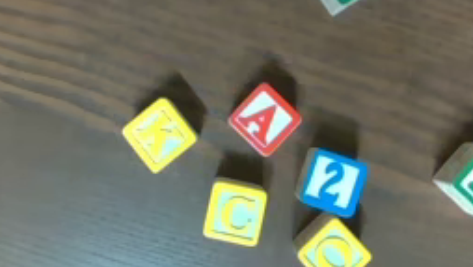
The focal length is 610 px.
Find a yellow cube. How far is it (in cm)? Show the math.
Location: (159, 135)
Edge pixels: (141, 112), (176, 156)
Size in the image = √((176 − 141)² + (156 − 112)²) = 56 px
Actual size ≈ 3.0 cm
Depth = focal length × actual size ÷ size in the image = 610 × 3.0 ÷ 56 = 32.7 cm
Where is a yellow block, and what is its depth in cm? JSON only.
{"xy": [334, 256], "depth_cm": 32.2}
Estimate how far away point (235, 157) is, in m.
0.35
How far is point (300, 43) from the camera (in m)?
0.36
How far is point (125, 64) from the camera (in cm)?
36.0
